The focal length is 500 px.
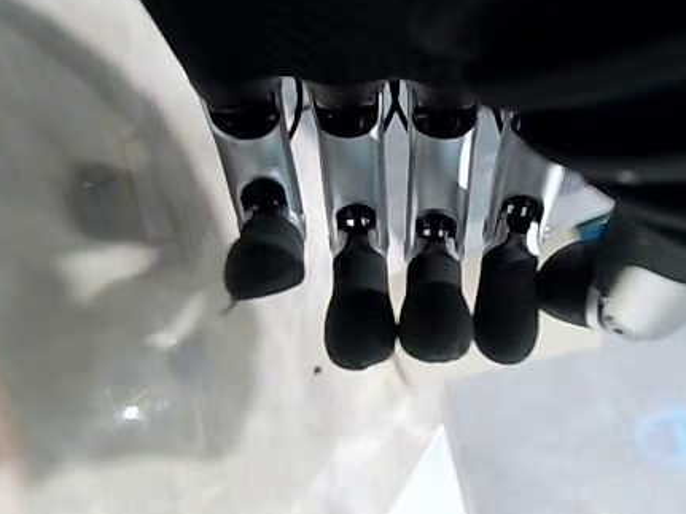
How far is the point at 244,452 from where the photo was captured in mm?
165

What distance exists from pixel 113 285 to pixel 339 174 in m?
0.064

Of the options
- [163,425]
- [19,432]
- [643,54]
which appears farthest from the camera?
[163,425]

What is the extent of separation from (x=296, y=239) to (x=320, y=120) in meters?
0.029

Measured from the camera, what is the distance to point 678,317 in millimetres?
94

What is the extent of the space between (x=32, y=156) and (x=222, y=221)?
2.52 inches

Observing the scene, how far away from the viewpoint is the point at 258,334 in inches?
7.35

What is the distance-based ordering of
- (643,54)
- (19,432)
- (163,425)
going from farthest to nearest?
(163,425)
(19,432)
(643,54)

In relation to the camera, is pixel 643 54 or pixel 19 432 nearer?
pixel 643 54

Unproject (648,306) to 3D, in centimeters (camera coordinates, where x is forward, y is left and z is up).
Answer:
(9.0, -5.9, -1.0)

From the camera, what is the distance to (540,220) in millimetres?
128

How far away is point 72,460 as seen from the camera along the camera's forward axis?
0.377 ft

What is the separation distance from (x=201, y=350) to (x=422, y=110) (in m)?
0.096

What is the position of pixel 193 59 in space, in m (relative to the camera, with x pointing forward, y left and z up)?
(0.083, 0.022, 0.030)

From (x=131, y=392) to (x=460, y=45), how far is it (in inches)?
4.47

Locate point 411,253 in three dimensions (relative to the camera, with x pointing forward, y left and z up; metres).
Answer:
(0.136, -0.019, 0.001)

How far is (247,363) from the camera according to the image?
0.581ft

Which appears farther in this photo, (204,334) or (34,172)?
(204,334)

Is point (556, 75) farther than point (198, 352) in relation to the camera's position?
No

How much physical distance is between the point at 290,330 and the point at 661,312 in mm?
147

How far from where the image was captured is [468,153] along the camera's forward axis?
12.7 centimetres

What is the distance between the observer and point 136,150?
154 mm

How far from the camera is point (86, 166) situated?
0.138m
